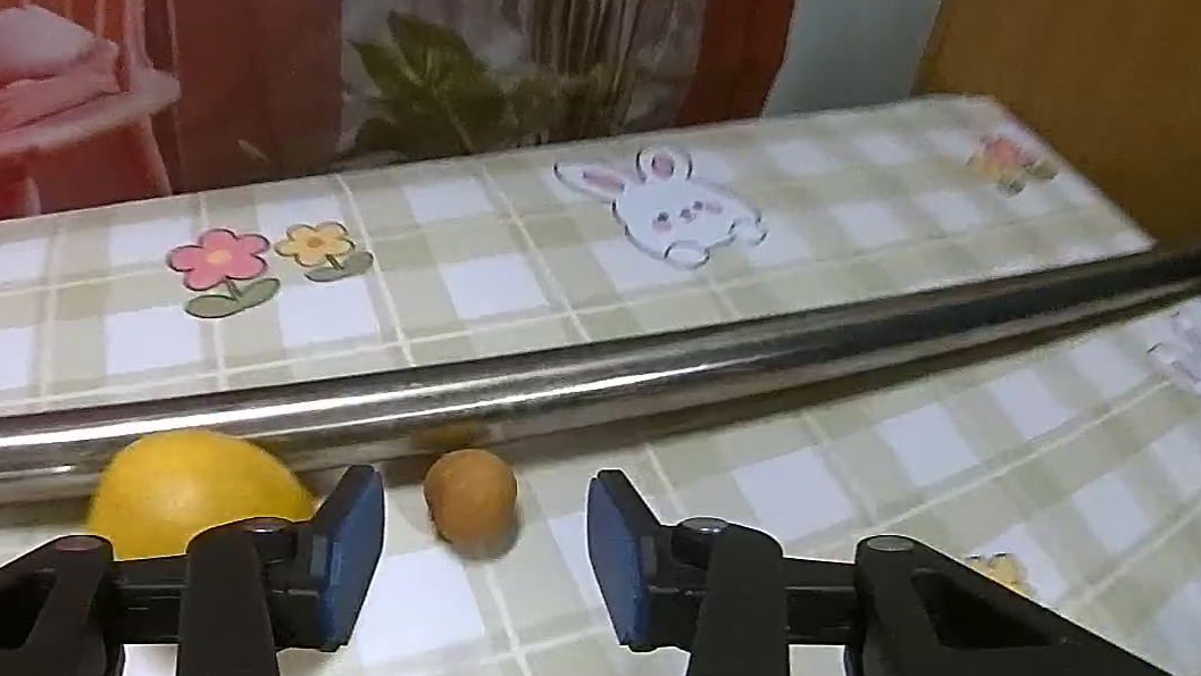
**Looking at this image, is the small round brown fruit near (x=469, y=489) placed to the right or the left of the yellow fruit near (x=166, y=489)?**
right

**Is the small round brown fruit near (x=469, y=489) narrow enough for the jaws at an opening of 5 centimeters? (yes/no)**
yes

